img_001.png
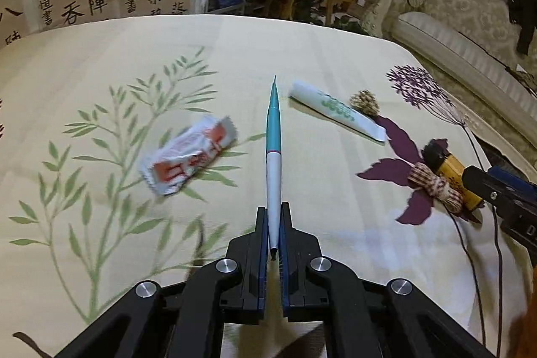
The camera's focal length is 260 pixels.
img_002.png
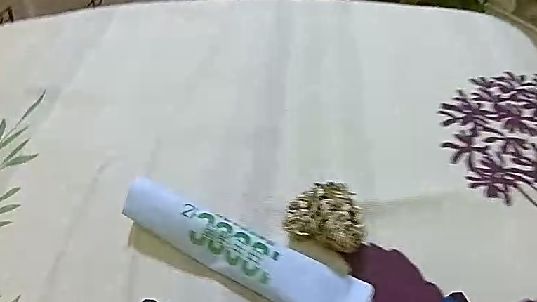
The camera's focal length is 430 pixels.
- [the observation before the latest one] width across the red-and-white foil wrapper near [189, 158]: 2.7 centimeters
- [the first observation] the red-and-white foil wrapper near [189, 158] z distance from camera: 16.1 centimeters
